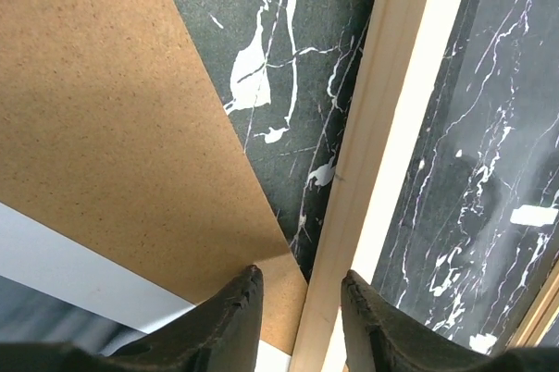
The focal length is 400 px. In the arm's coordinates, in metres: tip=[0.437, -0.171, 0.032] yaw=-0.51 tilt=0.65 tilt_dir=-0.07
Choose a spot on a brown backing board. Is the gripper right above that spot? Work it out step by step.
Brown backing board: pixel (75, 122)
Spot straight below the gripper: (284, 258)
Gap right in the image ≈ -0.056 m
Gap up in the image ≈ 0.067 m
Image right, in the arm's axes = (cos(yaw), sin(yaw)) = (cos(-0.51), sin(-0.51)) = (0.873, -0.488)
Image up, in the arm's axes = (-sin(yaw), cos(yaw)) = (0.488, 0.873)
Move = gap right * image right + gap up * image up = -0.056 * (0.873, -0.488) + 0.067 * (0.488, 0.873) = (-0.016, 0.086) m
Goal = tip + move = (0.437, -0.171) + (-0.016, 0.086) = (0.421, -0.085) m
Length of the move = sqrt((-0.016)^2 + 0.086^2) = 0.087 m
Lined up (within 0.02 m)? 0.087 >= 0.02, so no
